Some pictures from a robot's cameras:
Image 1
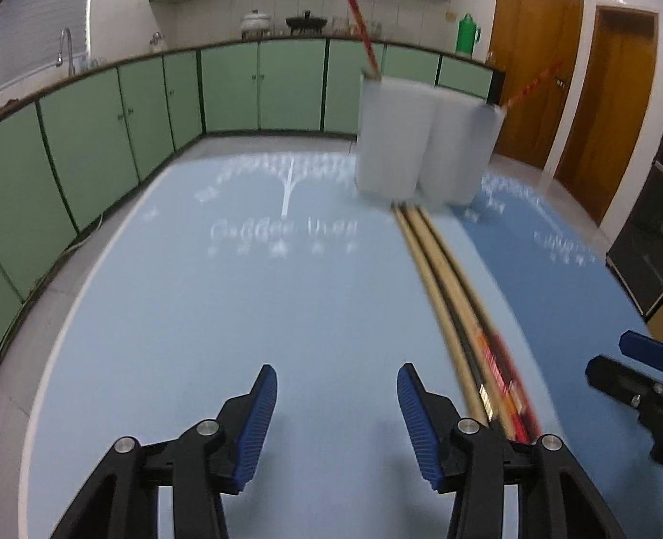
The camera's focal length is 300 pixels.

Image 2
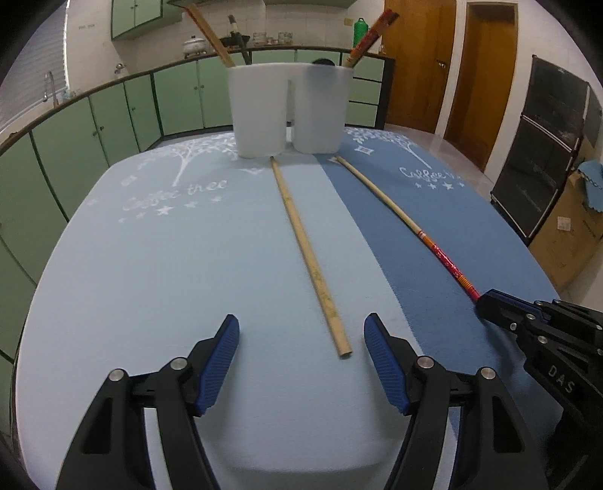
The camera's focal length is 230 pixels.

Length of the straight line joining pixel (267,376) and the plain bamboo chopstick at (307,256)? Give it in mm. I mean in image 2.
85 mm
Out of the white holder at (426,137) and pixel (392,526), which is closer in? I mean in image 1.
Pixel (392,526)
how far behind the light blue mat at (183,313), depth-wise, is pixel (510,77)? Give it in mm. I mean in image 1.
1621 mm
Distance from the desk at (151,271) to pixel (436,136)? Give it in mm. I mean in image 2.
3112 mm
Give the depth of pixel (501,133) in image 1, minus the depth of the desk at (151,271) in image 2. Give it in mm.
2034 mm
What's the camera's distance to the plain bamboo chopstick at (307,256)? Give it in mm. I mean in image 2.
162 mm
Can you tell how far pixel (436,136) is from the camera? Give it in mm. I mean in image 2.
2218 mm
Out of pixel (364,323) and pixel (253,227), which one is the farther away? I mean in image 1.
Pixel (253,227)
